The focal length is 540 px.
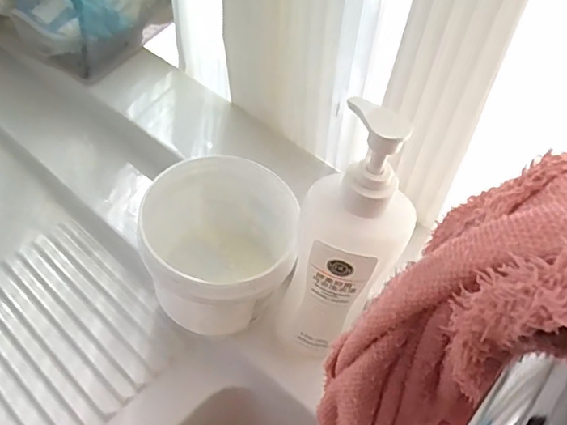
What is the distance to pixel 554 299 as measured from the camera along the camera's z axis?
133mm

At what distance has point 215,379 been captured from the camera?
1.486ft

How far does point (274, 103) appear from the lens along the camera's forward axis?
0.54m

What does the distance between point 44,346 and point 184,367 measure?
0.389 ft

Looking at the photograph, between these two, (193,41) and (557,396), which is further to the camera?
(193,41)

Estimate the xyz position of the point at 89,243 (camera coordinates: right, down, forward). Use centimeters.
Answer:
(-19.1, 3.0, 51.4)

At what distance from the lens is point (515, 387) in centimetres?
14.3

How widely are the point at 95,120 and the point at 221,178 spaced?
241mm

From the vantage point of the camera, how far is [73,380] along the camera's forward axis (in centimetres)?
42.8

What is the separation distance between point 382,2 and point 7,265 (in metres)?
0.40

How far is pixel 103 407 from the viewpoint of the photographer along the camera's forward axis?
0.42m

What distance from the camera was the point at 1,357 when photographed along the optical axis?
0.42m

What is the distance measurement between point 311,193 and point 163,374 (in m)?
0.21

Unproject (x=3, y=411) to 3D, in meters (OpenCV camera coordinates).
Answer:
(-0.218, 0.155, 0.407)

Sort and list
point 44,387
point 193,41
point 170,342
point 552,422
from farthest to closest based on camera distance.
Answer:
point 193,41 > point 170,342 > point 44,387 > point 552,422

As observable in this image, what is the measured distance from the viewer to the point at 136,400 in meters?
0.43

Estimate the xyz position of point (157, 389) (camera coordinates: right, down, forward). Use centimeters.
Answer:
(-10.4, 14.4, 44.0)

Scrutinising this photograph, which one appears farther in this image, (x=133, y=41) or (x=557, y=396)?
(x=133, y=41)

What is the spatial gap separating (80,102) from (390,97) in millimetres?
363

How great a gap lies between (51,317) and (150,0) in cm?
38.2

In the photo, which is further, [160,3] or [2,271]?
[160,3]

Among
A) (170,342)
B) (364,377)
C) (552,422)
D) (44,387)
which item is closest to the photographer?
(552,422)

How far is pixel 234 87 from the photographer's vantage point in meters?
0.56
